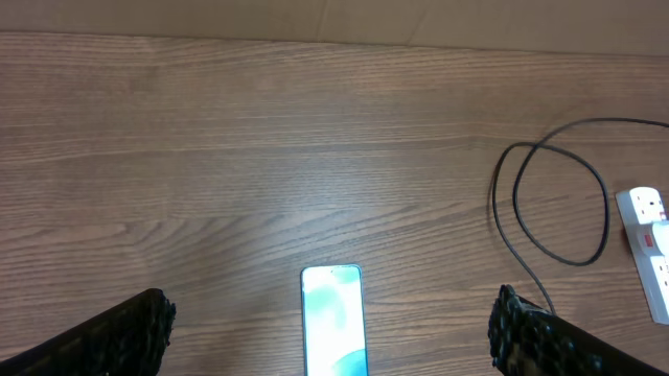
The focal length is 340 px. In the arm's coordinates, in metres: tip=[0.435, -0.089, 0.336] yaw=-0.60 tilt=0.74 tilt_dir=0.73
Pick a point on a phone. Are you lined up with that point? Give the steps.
Phone: pixel (332, 311)
Going straight down, the gripper lands at: (273, 283)
Gap right in the picture ≈ 0.074 m
Gap up in the picture ≈ -0.033 m
Picture right, in the arm's axes = (cos(yaw), sin(yaw)) = (cos(-0.60), sin(-0.60)) = (0.825, -0.565)
Picture up, in the arm's axes = (-sin(yaw), cos(yaw)) = (0.565, 0.825)
Move = gap right × picture right + gap up × picture up = 0.074 × (0.825, -0.565) + (-0.033) × (0.565, 0.825) = (0.042, -0.069) m
Goal = tip + move = (0.435, -0.089) + (0.042, -0.069) = (0.477, -0.158) m
Distance to move = √(0.042² + (-0.069)²) = 0.081 m
Lined up (within 0.02 m)? 0.081 ≥ 0.02, so no
